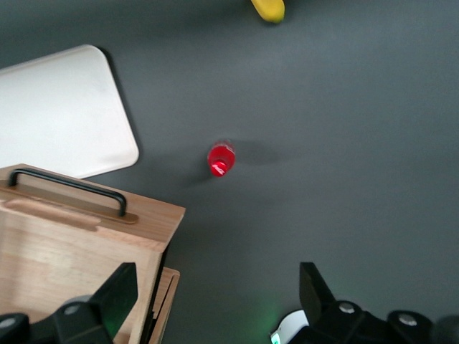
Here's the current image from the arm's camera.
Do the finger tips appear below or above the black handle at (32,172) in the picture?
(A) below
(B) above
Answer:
A
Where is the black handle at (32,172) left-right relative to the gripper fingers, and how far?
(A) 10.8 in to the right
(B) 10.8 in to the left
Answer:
B
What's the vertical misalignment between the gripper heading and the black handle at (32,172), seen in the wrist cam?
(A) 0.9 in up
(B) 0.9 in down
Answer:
A
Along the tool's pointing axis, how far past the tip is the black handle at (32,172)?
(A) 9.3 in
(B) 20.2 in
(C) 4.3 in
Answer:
A
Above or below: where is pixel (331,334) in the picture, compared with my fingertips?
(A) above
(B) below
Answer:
B
